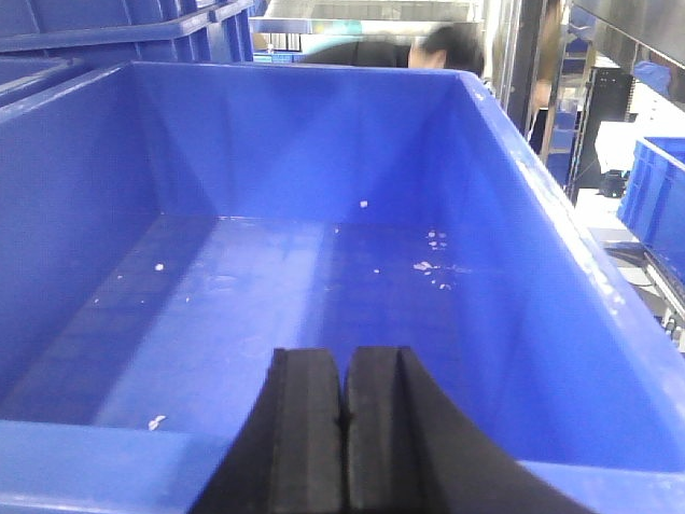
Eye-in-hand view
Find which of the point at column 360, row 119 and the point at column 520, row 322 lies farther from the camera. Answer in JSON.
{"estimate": "point at column 360, row 119"}
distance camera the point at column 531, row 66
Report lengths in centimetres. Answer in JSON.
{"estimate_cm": 80.3}
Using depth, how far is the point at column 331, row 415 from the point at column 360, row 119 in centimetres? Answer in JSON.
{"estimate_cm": 47.3}
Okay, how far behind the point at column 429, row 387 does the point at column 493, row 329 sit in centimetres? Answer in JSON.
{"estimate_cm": 22.6}
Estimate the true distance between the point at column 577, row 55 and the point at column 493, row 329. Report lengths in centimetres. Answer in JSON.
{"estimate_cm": 63.3}
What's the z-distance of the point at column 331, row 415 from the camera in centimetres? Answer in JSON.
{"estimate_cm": 9.1}
